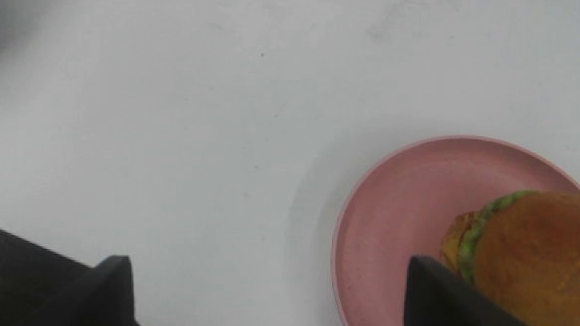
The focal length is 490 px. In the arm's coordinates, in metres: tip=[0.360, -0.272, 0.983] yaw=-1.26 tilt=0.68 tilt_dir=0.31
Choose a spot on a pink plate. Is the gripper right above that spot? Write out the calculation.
Pink plate: pixel (389, 231)
Spot straight below the gripper: (260, 311)
Error right in the image: about 0.093 m
Error up in the image: about 0.055 m
Image right, in the arm's axes = (cos(yaw), sin(yaw)) = (cos(-1.26), sin(-1.26)) = (0.306, -0.952)
Image up, in the arm's axes = (-sin(yaw), cos(yaw)) = (0.952, 0.306)
Move = error right * image right + error up * image up = 0.093 * (0.306, -0.952) + 0.055 * (0.952, 0.306) = (0.081, -0.072) m
Target = tip + move = (0.360, -0.272) + (0.081, -0.072) = (0.441, -0.344) m
Distance to move = sqrt(0.081^2 + (-0.072)^2) = 0.108 m
Lined up (within 0.02 m)? 0.108 >= 0.02, so no
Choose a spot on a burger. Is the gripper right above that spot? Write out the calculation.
Burger: pixel (532, 260)
Spot straight below the gripper: (260, 311)
Error right in the image: about 0.146 m
Error up in the image: about 0.026 m
Image right, in the arm's axes = (cos(yaw), sin(yaw)) = (cos(-1.26), sin(-1.26)) = (0.306, -0.952)
Image up, in the arm's axes = (-sin(yaw), cos(yaw)) = (0.952, 0.306)
Move = error right * image right + error up * image up = 0.146 * (0.306, -0.952) + 0.026 * (0.952, 0.306) = (0.069, -0.131) m
Target = tip + move = (0.360, -0.272) + (0.069, -0.131) = (0.429, -0.403) m
Distance to move = sqrt(0.069^2 + (-0.131)^2) = 0.148 m
Lined up (within 0.02 m)? 0.148 >= 0.02, so no
